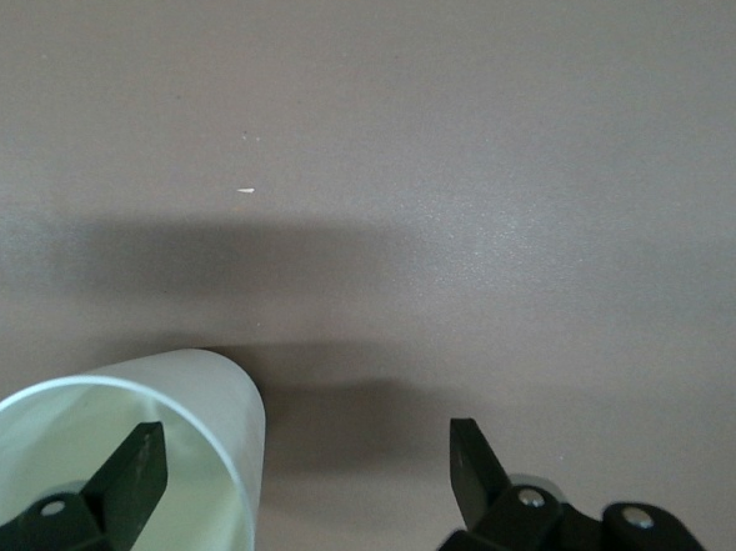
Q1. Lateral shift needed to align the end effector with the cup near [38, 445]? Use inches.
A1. 3.1 inches left.

